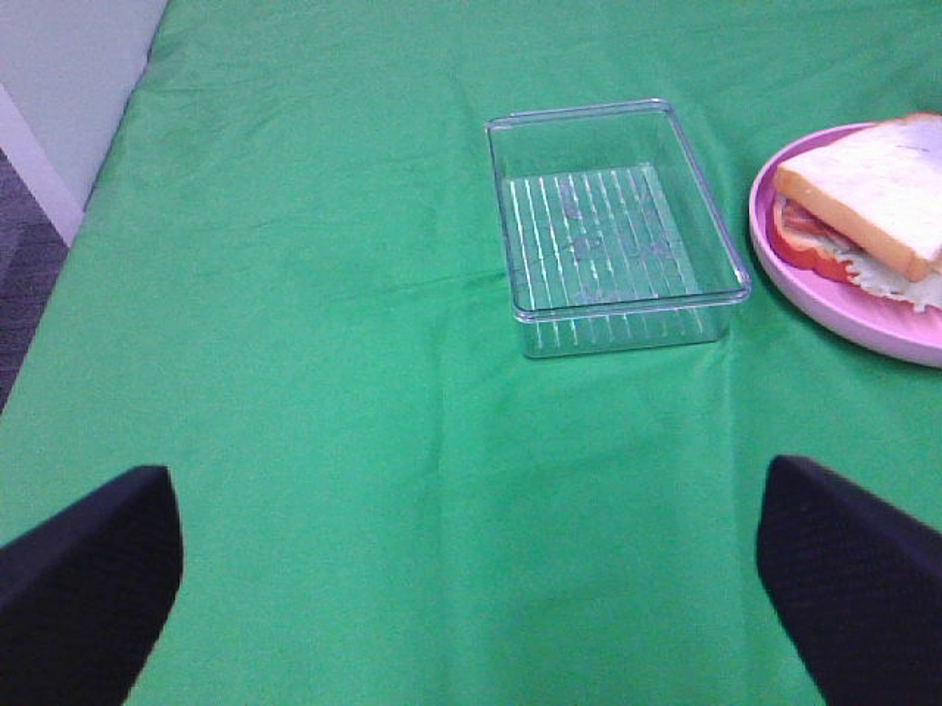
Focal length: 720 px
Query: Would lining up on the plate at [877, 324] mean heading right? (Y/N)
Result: Y
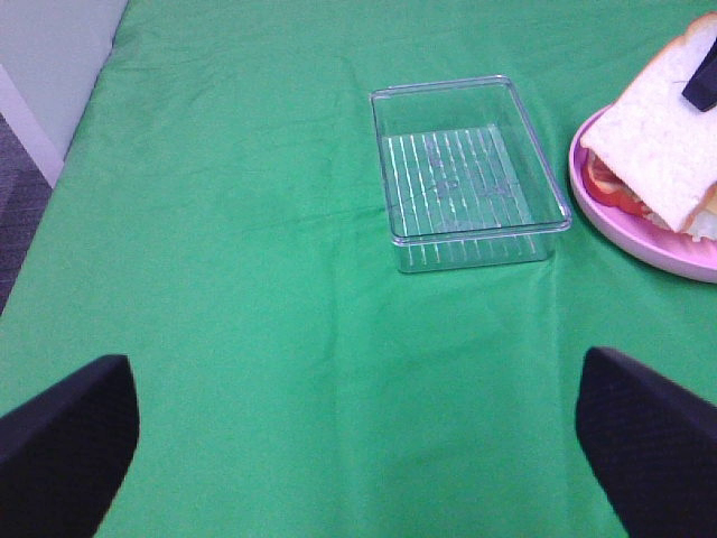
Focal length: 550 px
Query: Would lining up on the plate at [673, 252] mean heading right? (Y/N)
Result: Y
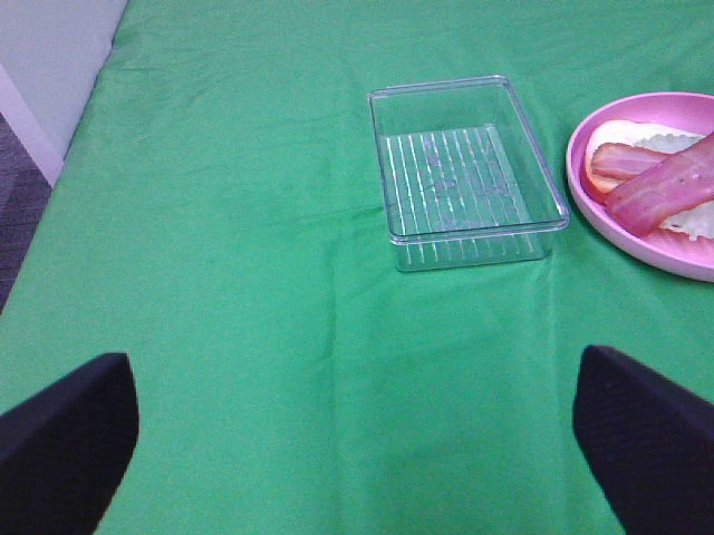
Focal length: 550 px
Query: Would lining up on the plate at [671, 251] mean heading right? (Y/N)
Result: Y
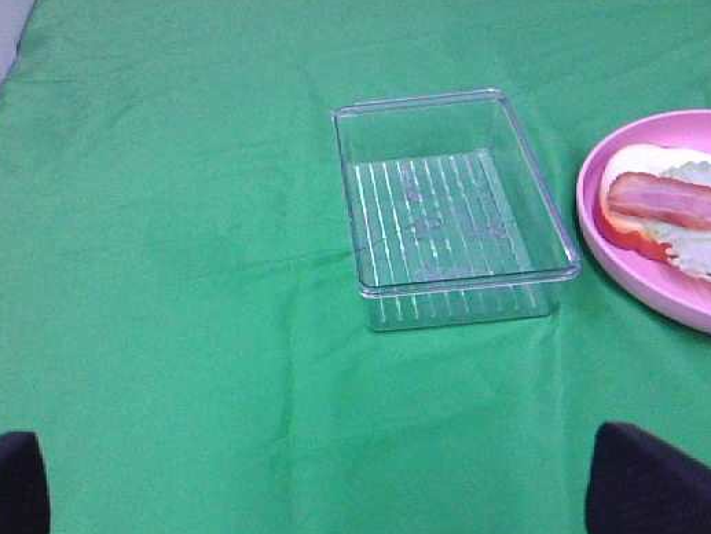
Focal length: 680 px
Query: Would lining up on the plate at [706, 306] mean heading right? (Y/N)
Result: Y
